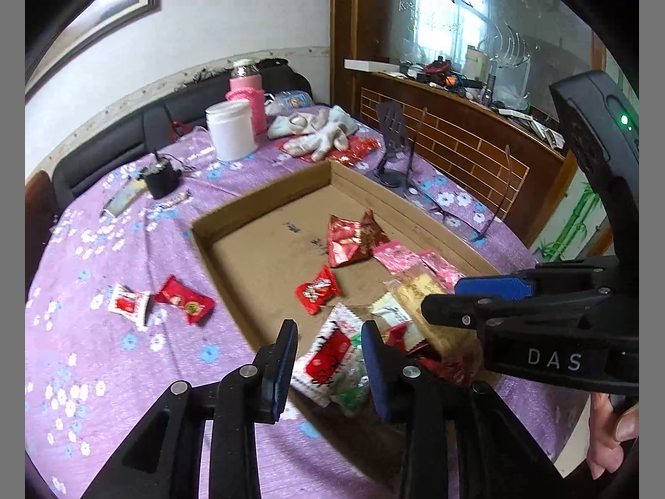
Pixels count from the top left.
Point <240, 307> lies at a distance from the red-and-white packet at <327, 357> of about 3.8in.
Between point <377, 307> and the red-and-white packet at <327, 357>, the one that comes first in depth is the red-and-white packet at <327, 357>.
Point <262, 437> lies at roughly 5.4in from the camera.
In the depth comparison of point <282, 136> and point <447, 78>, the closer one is point <282, 136>.
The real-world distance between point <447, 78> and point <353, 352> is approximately 42.1in.
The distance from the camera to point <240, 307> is 8.0in.
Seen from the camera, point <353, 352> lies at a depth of 6.4in.
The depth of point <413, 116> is 32.5in.
